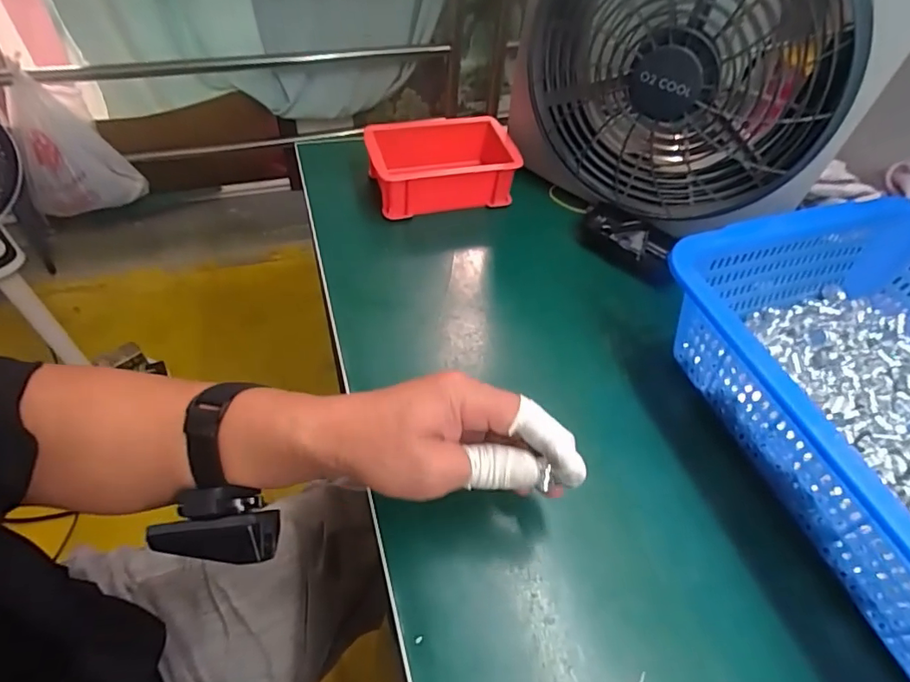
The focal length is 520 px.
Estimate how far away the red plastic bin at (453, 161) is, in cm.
54.9
